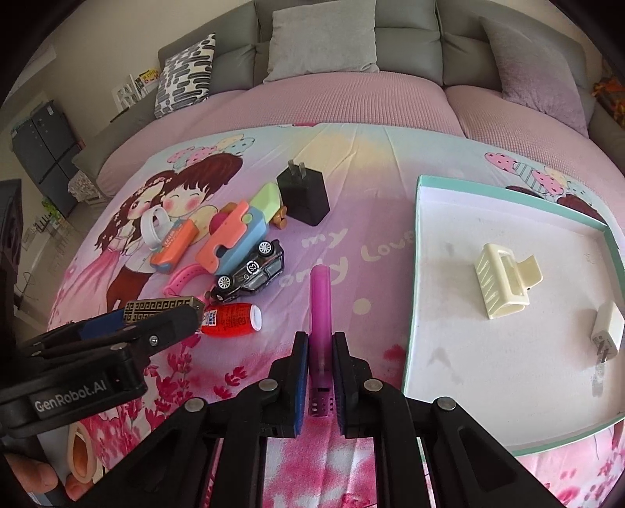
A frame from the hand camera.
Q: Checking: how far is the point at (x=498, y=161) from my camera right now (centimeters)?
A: 24.2 centimeters
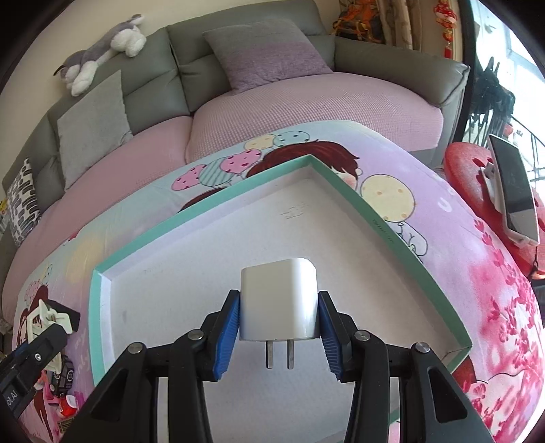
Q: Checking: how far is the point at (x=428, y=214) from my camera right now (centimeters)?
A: 16.7 centimeters
